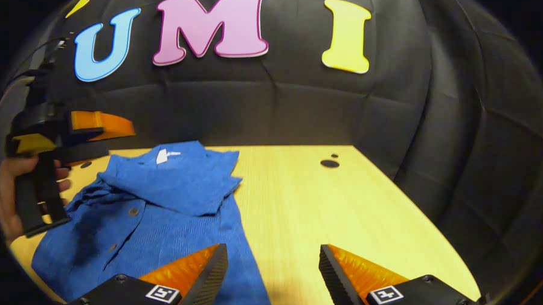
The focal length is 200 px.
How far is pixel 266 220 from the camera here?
0.30 m

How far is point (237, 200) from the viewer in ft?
1.14

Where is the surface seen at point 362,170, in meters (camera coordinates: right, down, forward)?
(0.244, 0.050, 0.475)

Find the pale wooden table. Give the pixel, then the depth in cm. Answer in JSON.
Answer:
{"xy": [342, 209], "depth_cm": 32.3}

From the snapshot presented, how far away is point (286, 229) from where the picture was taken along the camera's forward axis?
278 mm

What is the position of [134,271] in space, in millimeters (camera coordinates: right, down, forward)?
(-179, 169, 156)

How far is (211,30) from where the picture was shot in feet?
1.40

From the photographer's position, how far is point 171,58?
46.2cm

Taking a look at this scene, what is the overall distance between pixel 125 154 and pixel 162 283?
2.288ft

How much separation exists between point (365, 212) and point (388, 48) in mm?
586

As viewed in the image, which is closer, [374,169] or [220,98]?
[374,169]

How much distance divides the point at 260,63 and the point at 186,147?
36.2 cm

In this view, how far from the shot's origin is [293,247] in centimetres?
24.1

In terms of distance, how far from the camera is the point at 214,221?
27.3 centimetres

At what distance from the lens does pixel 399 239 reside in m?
0.24

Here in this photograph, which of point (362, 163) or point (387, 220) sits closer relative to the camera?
point (387, 220)

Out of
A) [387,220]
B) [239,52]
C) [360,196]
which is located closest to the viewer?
[387,220]

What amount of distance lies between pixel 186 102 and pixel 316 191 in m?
0.47
